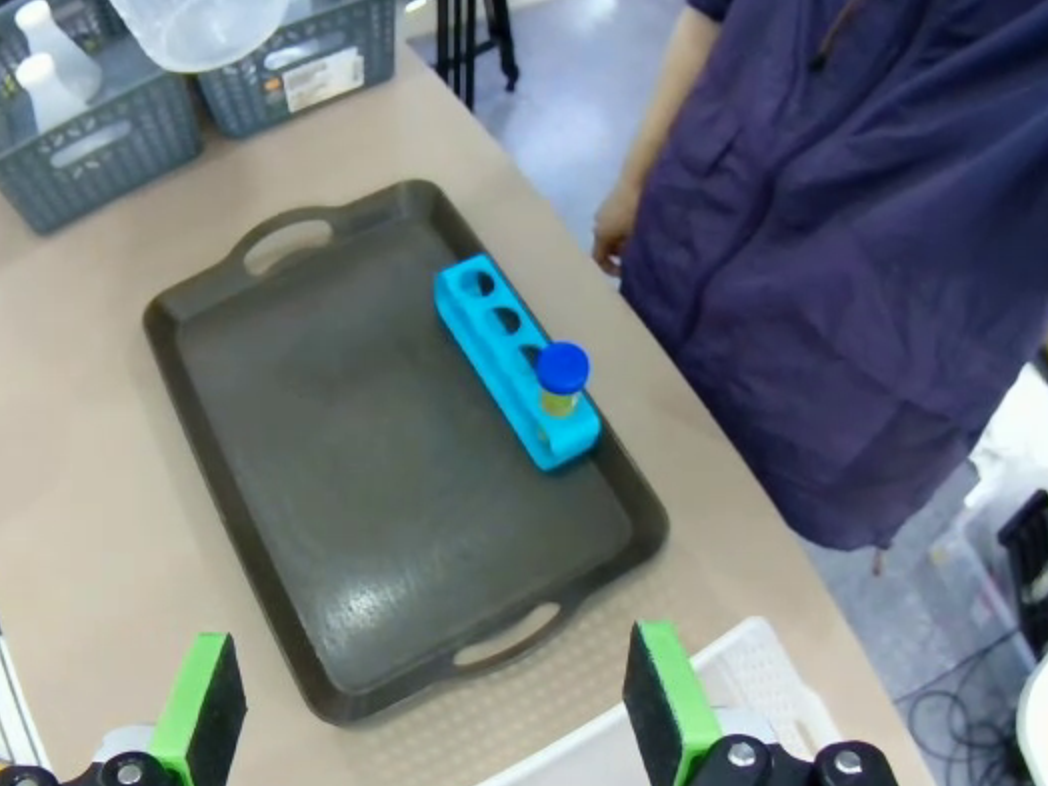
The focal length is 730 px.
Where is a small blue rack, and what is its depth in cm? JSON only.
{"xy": [495, 329], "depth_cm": 53.2}
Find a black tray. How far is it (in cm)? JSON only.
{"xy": [397, 529], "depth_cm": 53.4}
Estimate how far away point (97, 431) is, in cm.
58.1
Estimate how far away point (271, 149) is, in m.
0.69
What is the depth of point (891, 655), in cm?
129.9
